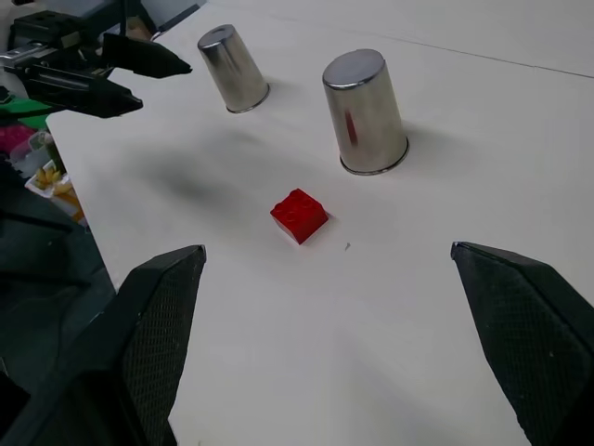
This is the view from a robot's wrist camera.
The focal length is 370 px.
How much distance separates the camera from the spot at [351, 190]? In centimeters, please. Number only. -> 28.7
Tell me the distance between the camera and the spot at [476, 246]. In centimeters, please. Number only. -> 9.4
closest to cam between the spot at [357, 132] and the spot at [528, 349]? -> spot at [528, 349]
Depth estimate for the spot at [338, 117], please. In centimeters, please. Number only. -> 26.2
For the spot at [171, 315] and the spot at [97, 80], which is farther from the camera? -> spot at [97, 80]
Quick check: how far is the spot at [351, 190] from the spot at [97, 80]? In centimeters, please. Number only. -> 18.9
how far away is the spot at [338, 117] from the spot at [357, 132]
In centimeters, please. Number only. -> 1.8
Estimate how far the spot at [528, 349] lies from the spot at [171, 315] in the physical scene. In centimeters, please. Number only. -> 7.1
